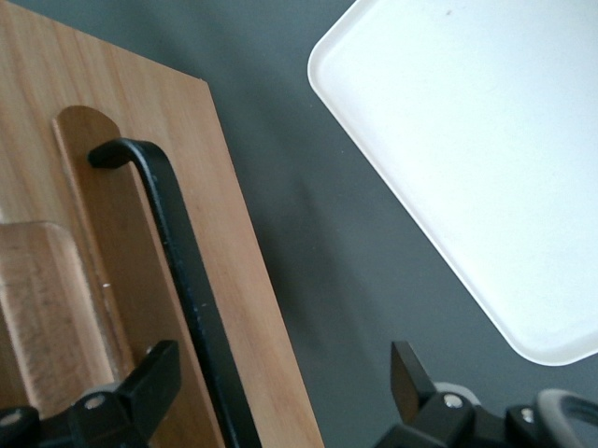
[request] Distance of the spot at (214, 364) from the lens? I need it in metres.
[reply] 0.144 m
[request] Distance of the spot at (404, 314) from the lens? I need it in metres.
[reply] 0.379 m
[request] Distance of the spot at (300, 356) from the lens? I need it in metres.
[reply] 0.435 m
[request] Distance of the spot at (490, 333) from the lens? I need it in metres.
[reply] 0.347 m
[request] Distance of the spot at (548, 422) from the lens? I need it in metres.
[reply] 0.085 m
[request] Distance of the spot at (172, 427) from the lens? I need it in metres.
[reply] 0.151 m
